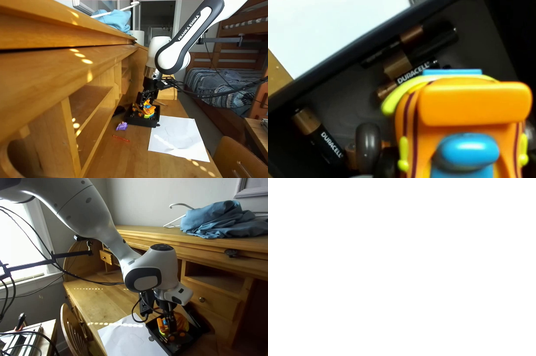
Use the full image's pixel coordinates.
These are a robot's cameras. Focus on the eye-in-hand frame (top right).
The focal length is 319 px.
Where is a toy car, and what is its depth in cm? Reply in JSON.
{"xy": [468, 152], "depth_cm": 13.5}
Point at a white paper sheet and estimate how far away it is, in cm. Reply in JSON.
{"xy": [306, 6], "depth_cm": 18.5}
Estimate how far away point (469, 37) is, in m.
0.20
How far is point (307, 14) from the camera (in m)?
0.19
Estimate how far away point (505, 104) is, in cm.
13.4
